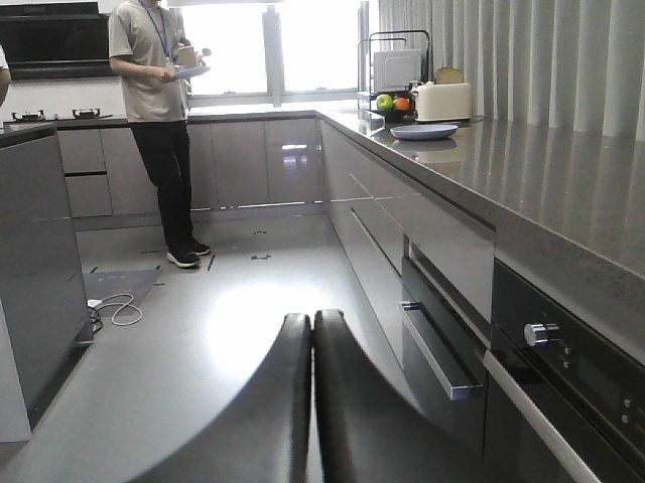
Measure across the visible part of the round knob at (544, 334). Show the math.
True span: about 4.3 cm
Opposite edges: (524, 334), (555, 334)
Span in pixels = 555 - 524 = 31 px
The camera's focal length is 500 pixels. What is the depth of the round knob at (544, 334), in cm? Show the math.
Depth = focal length * true span / span in pixels = 500 * 4.3 / 31 = 69.4 cm
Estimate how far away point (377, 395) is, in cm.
8.0
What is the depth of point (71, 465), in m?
1.403
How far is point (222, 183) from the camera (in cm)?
394.0
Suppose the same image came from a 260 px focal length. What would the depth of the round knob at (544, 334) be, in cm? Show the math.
Depth = focal length * true span / span in pixels = 260 * 4.3 / 31 = 36.1 cm
